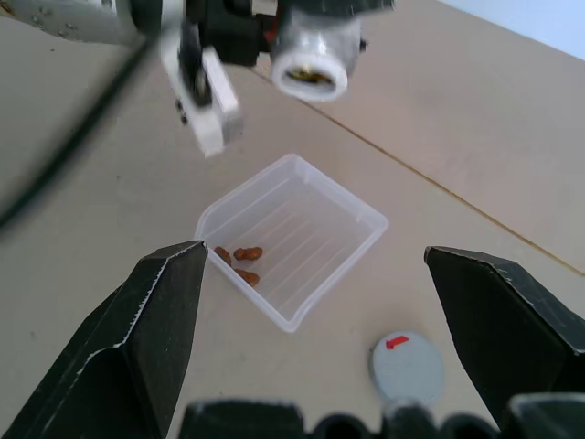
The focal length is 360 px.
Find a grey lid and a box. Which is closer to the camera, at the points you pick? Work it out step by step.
Grey lid: at (408, 368), depth: about 23.6 cm
Box: at (347, 229), depth: about 30.7 cm
Comparison: 23.6 < 30.7
Closer: grey lid
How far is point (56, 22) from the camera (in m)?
0.217
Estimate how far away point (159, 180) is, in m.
0.324
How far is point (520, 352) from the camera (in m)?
0.067
